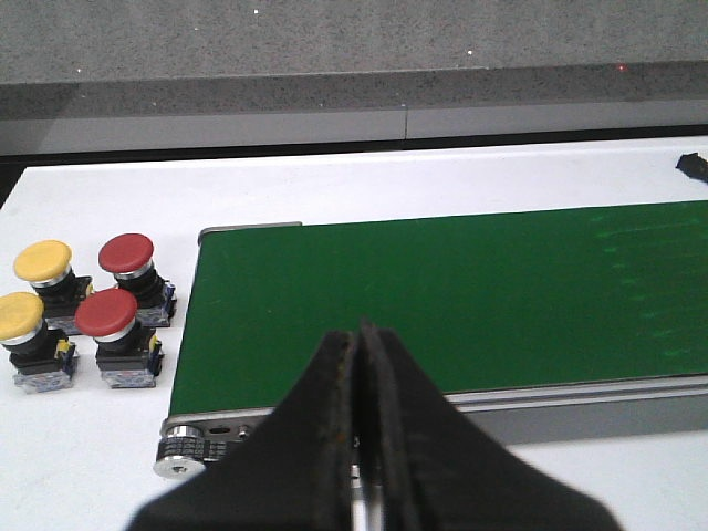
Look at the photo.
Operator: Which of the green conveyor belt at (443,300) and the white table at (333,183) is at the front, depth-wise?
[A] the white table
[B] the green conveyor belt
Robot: B
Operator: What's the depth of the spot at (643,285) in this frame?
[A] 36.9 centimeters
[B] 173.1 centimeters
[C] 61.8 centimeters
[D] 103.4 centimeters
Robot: A
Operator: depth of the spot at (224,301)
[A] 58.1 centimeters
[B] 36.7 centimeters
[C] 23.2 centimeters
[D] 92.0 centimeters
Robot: B
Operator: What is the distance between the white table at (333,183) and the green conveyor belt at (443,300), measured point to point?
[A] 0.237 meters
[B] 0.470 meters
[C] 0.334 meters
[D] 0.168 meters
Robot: A
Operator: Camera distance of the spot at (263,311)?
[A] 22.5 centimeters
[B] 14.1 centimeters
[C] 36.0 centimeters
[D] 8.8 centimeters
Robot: C
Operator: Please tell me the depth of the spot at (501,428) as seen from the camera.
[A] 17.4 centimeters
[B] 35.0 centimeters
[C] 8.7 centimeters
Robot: B
